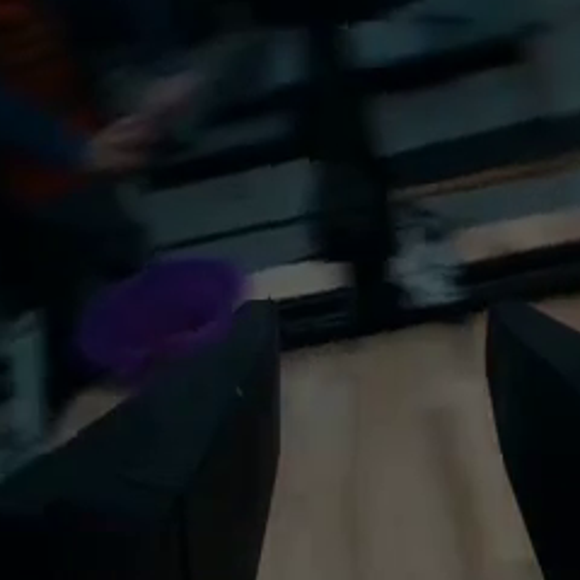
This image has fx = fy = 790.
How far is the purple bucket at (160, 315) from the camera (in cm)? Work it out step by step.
Actual size ≈ 16.5 cm
Opposite edges: (82, 354), (242, 274)
Apparent size = √((242 − 82)² + (354 − 274)²) = 179 px
Depth = focal length × actual size ÷ apparent size = 790 × 16.5 ÷ 179 = 72.8 cm
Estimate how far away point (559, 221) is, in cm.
95.0
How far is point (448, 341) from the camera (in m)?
0.80
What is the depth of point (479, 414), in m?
0.70
